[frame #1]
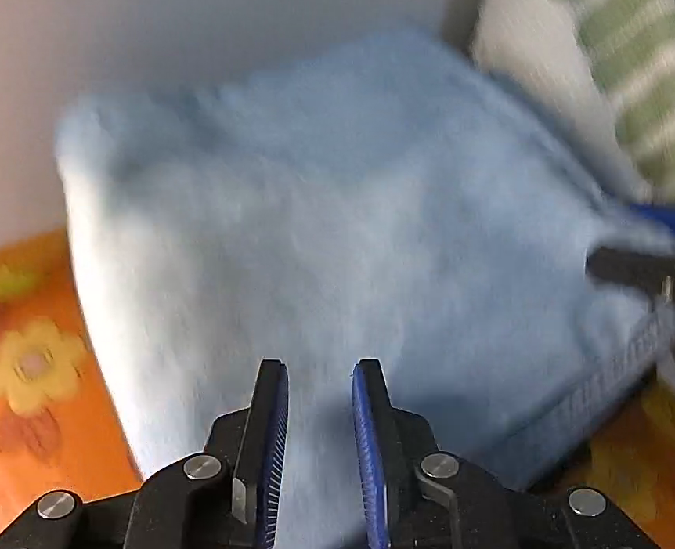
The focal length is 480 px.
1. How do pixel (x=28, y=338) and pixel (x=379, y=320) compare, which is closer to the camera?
Pixel (x=379, y=320).
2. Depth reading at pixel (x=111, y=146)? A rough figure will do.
180 mm.
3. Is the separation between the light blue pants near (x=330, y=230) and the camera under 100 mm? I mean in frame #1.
No.
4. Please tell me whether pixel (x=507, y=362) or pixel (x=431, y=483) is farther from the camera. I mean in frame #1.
Pixel (x=507, y=362).
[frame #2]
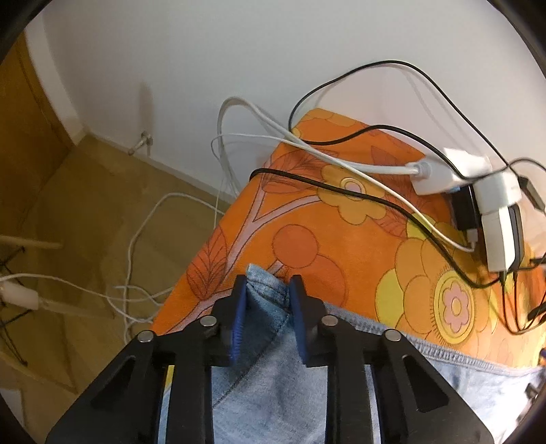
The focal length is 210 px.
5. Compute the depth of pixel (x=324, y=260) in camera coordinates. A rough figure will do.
130 mm.
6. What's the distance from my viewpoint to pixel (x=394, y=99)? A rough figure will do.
160 mm.
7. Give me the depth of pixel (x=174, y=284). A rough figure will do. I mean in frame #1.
151 mm.
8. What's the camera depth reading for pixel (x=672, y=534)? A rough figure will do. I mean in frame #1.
207 mm.
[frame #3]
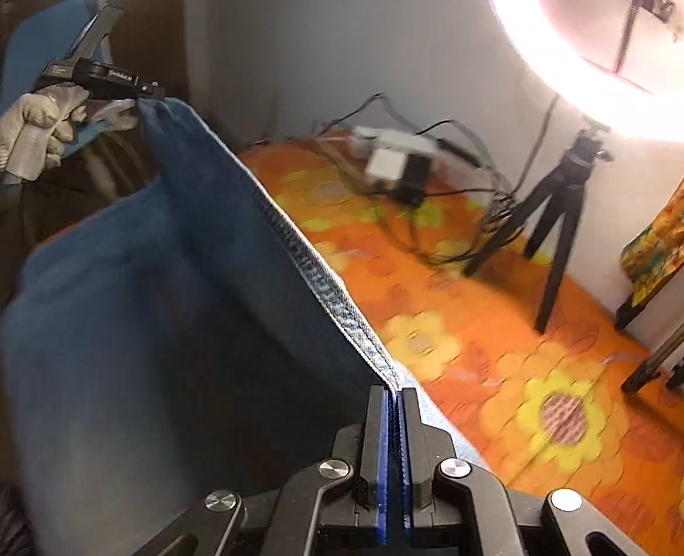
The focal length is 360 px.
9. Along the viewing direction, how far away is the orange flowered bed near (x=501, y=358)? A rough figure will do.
317 mm.
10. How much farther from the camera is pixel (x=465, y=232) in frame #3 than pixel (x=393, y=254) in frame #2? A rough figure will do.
311 mm.
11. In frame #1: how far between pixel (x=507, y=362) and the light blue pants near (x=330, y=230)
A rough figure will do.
83 mm.
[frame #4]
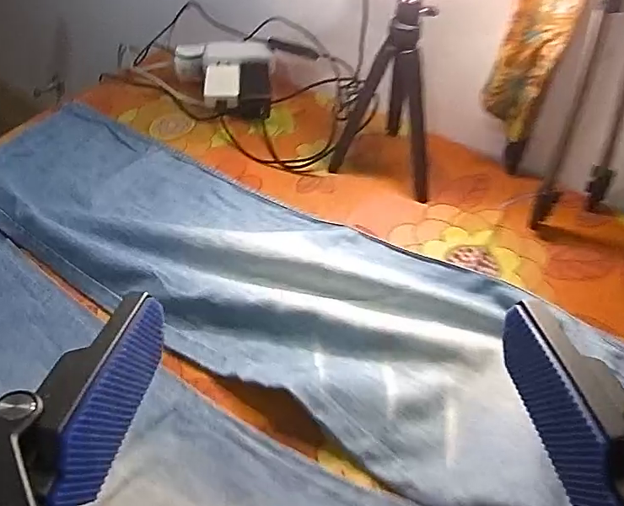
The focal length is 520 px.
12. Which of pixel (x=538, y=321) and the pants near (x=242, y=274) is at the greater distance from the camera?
The pants near (x=242, y=274).
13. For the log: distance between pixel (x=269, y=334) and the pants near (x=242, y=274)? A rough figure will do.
69 mm.
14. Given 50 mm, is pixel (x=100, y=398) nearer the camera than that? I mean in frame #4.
No.
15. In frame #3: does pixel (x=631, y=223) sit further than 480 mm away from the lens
No.
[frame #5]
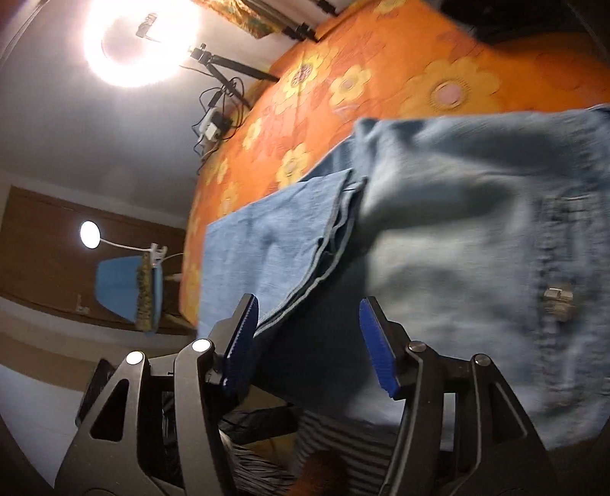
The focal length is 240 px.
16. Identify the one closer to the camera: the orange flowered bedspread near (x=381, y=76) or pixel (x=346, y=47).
The orange flowered bedspread near (x=381, y=76).
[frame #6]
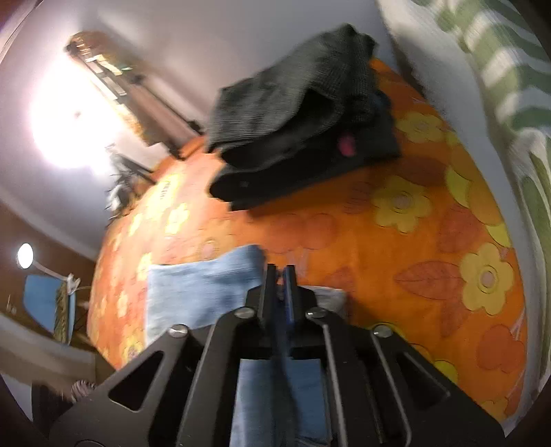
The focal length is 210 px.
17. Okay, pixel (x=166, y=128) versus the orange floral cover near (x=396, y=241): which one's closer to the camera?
The orange floral cover near (x=396, y=241).
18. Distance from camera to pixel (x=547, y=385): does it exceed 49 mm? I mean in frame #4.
Yes.
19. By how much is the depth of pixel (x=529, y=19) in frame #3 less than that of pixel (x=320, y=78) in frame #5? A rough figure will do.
52 mm.
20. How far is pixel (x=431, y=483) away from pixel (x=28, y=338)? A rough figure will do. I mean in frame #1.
251 mm.
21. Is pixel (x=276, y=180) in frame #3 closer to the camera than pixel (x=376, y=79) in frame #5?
No.
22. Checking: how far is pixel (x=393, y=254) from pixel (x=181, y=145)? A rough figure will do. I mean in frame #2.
474 mm.
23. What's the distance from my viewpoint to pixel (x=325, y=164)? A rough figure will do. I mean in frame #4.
566 mm.
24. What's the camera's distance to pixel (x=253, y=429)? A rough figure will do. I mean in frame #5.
339 mm.
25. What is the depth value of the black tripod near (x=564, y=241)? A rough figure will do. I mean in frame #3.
301 mm.
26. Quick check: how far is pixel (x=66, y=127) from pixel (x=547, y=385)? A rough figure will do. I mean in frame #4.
663 mm.
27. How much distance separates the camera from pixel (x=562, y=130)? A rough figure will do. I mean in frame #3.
308 mm.
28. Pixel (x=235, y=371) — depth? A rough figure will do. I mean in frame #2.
94 mm.
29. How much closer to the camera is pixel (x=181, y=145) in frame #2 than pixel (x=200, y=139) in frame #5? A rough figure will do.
230 mm.
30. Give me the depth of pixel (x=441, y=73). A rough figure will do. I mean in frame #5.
139 mm.
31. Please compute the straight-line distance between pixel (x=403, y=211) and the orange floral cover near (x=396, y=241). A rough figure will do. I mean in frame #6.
31 mm.
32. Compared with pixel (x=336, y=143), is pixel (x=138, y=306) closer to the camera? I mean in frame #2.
No.
